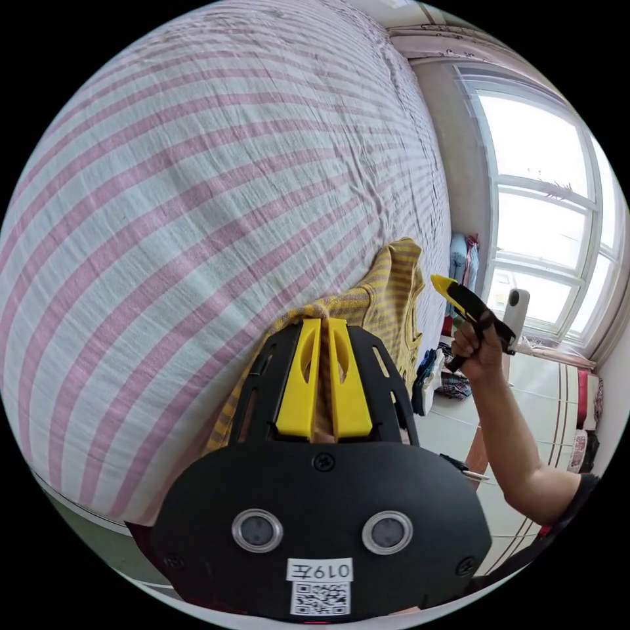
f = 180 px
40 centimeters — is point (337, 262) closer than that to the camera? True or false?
true

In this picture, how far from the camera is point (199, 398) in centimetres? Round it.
12 centimeters

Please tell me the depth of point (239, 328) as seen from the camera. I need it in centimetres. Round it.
15 centimeters

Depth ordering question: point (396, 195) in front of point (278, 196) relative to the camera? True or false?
false

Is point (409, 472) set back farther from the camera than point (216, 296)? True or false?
false

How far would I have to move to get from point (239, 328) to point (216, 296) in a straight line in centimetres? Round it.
3 centimeters

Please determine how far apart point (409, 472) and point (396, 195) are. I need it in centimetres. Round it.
47 centimeters

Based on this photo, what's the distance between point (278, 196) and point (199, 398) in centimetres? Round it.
18 centimeters

